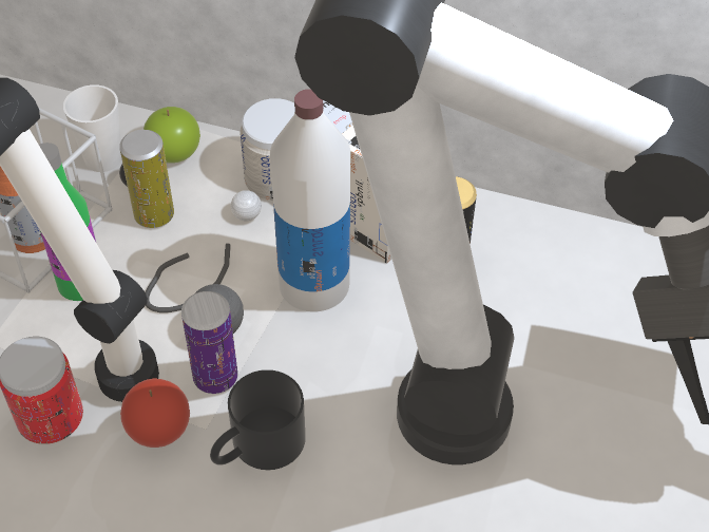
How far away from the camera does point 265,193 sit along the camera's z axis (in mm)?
1534

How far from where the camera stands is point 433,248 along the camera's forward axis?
107.5 centimetres

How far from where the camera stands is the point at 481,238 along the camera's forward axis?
4.960 ft

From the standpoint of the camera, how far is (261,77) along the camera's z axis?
196.5 centimetres

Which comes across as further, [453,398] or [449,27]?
[453,398]

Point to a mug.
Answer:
[264,412]

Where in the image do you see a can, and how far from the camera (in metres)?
[147,177], 1.439 metres

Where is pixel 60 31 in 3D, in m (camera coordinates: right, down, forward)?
(-0.513, -0.410, 2.033)

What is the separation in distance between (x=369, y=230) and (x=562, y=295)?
0.821 ft

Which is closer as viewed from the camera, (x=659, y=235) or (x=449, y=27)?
(x=449, y=27)

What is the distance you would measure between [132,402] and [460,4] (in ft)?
2.63

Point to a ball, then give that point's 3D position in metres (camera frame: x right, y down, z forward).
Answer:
(246, 205), at (-0.138, -0.078, 1.497)

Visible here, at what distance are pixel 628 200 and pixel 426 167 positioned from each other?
21.2 cm

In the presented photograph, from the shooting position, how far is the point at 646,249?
1502mm

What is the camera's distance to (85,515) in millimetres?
1259

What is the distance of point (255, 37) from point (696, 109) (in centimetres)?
97.0

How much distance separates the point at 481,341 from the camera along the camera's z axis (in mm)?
1200

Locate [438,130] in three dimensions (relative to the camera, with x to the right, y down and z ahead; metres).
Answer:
(0.071, -0.115, 0.997)

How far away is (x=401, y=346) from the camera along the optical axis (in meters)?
1.40

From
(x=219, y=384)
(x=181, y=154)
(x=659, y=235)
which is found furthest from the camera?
(x=181, y=154)
